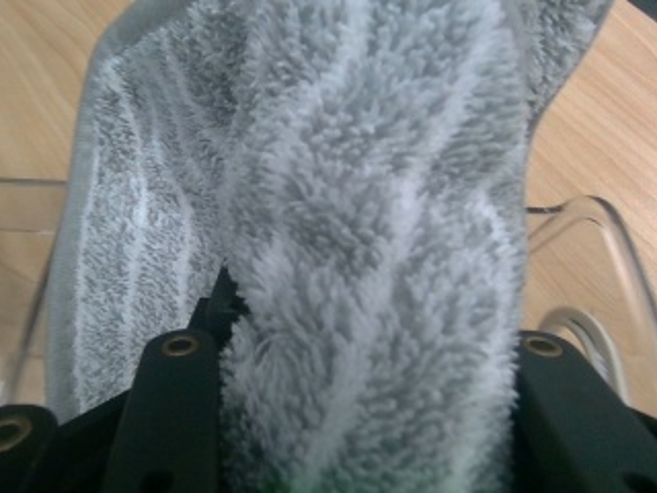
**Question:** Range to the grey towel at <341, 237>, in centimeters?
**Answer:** Around 7 centimetres.

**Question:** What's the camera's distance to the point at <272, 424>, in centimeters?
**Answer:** Around 7 centimetres.

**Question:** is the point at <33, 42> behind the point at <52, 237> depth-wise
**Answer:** Yes.

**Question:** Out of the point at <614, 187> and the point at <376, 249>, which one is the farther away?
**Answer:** The point at <614, 187>.

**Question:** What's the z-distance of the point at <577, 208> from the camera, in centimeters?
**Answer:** Around 29 centimetres.

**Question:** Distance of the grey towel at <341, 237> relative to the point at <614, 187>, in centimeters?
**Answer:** Around 30 centimetres.

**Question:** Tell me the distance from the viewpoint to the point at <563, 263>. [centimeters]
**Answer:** Around 28 centimetres.

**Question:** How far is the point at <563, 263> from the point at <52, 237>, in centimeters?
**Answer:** Around 31 centimetres.

